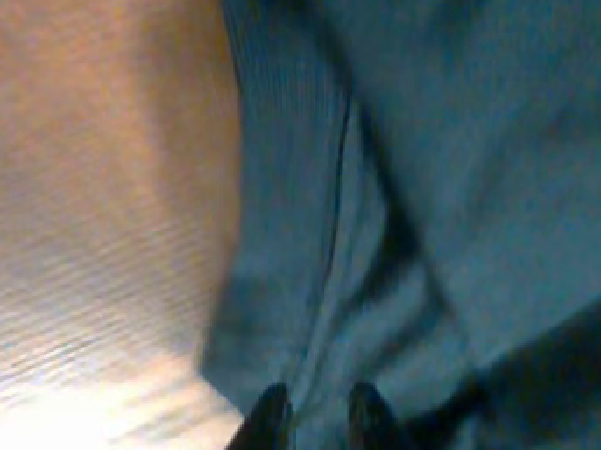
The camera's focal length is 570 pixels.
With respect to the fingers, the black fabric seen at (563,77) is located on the right.
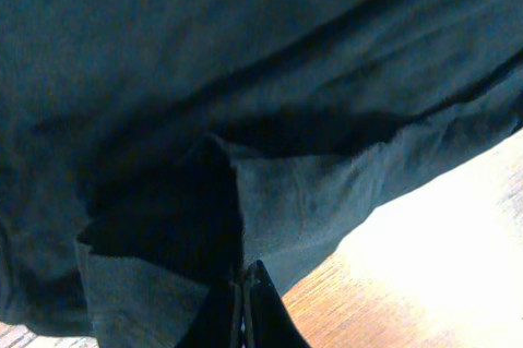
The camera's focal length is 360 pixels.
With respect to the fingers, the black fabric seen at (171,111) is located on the left.
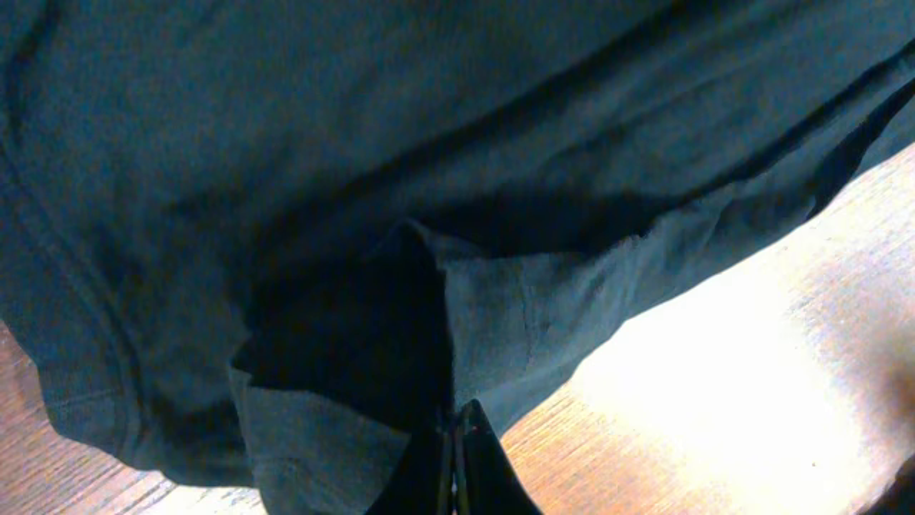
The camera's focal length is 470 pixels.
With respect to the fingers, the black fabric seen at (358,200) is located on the left.
